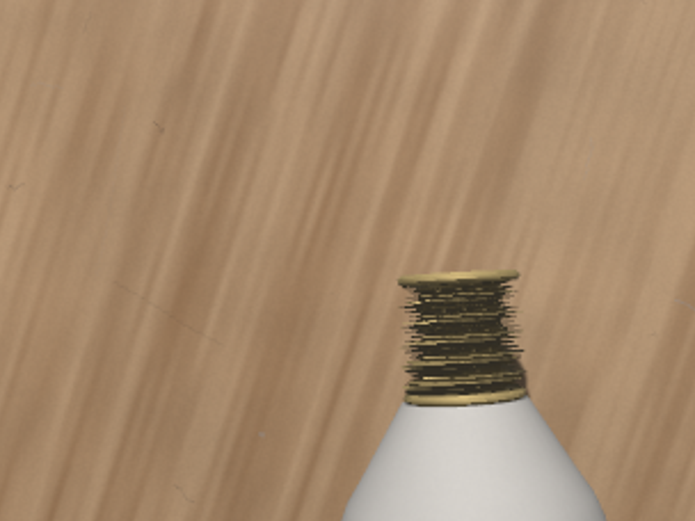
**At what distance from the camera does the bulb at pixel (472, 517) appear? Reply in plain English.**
Its depth is about 19.4 centimetres.

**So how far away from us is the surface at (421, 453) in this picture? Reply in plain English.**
Its depth is about 20.4 centimetres.

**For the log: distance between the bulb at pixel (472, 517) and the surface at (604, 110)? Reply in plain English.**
I'd say 10.2 centimetres.

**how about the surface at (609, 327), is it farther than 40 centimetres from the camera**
No

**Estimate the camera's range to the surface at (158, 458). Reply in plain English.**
Close to 25.5 centimetres.

